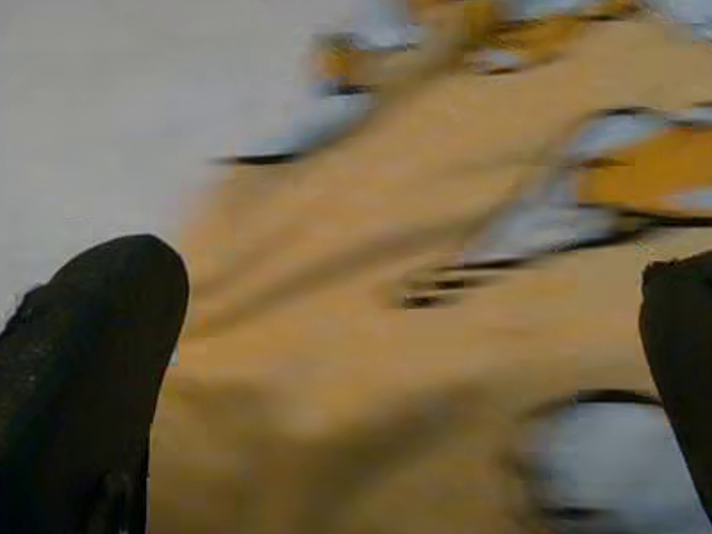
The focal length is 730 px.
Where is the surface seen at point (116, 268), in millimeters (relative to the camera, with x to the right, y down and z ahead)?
(-29, 0, 87)

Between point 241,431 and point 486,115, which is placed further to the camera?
point 486,115

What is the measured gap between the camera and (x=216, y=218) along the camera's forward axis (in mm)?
400

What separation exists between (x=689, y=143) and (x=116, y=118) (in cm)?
39.2

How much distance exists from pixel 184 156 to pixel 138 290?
1.373ft

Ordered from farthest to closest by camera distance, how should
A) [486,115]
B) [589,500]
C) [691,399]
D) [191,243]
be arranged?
[486,115] > [191,243] > [589,500] > [691,399]

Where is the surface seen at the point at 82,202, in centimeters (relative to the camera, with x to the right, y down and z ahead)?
(-17.5, -4.1, 46.2)

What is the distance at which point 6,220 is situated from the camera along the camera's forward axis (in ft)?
1.497

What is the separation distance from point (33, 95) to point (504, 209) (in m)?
0.399

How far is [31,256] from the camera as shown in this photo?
0.431 metres

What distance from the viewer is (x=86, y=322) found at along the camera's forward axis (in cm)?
7.5

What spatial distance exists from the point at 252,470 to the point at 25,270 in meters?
0.187

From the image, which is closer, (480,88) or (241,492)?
(241,492)

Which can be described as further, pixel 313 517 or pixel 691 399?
pixel 313 517

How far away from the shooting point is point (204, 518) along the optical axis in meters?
0.363

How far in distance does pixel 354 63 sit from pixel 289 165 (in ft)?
0.346

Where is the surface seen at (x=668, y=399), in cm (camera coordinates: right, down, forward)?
(4.0, 1.7, 9.4)

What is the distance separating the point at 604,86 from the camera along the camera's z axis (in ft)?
1.562

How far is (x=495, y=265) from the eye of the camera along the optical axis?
1.197 feet

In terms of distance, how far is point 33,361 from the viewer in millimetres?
69

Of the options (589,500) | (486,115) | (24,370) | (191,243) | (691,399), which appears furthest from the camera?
(486,115)

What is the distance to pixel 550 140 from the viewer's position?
1.419 ft

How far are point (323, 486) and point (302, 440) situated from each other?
0.028 m
